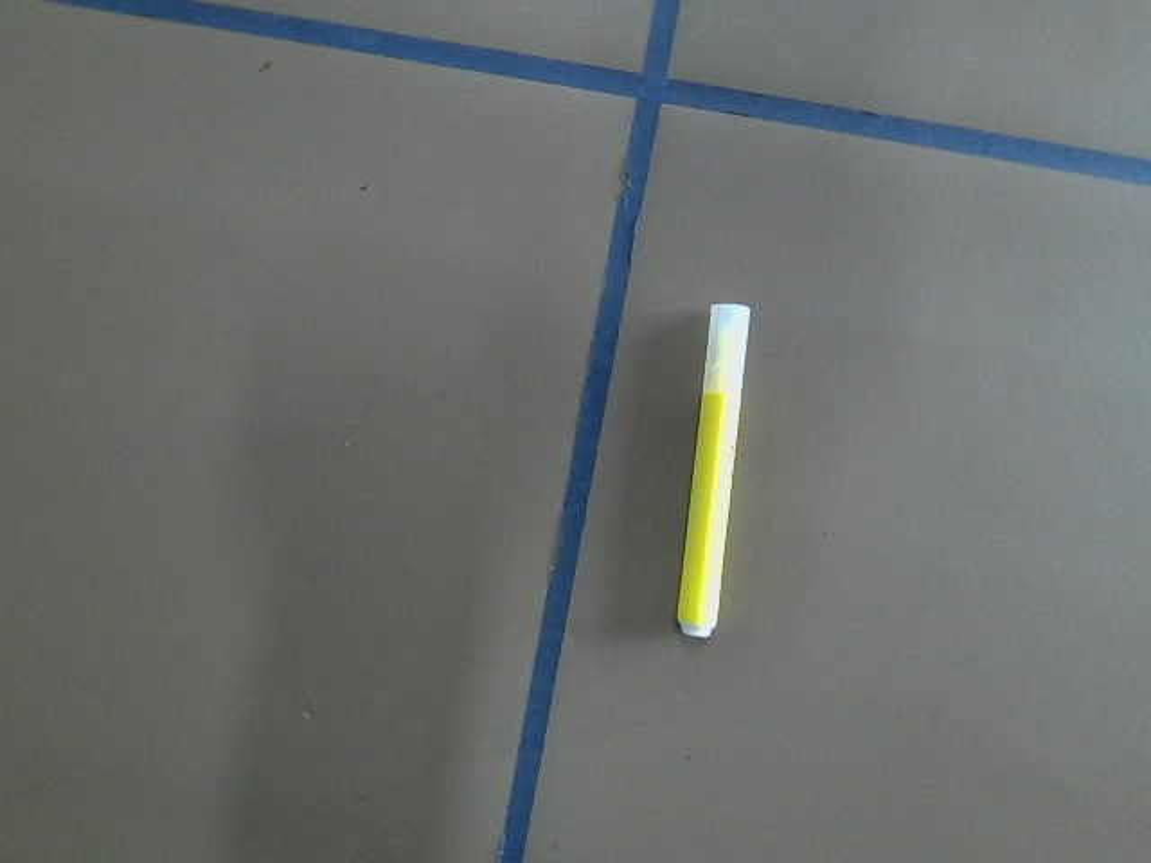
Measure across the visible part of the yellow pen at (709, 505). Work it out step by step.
Actual size ~ 13.1 cm
Endpoints: (695, 634), (732, 304)
Size in the image = sqrt((732 - 695)**2 + (634 - 304)**2) = 332 px
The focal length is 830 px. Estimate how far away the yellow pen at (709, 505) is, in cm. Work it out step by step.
Depth = focal length * actual size / size in the image = 830 * 13.1 / 332 = 32.8 cm
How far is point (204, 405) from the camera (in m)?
0.345
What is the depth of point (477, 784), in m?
0.342
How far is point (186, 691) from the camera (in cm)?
34.5
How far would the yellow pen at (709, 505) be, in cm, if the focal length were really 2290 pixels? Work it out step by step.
Depth = focal length * actual size / size in the image = 2290 * 13.1 / 332 = 90.4 cm
